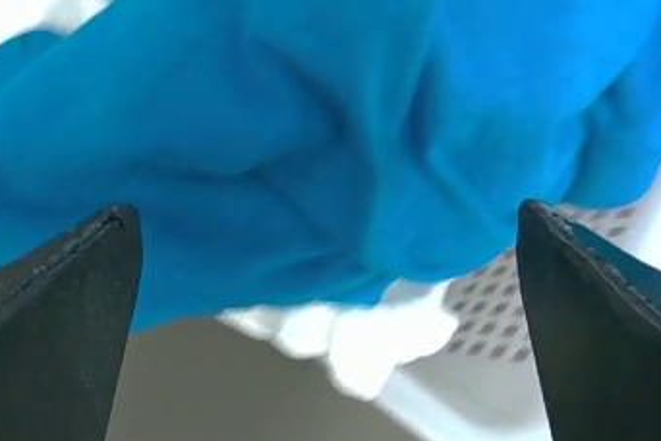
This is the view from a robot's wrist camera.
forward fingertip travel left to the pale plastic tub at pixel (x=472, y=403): 0.7 inches.
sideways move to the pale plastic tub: Right: 2.1 inches.
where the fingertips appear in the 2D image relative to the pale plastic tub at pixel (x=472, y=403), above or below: Above.
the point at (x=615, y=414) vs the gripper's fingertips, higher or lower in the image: Lower.
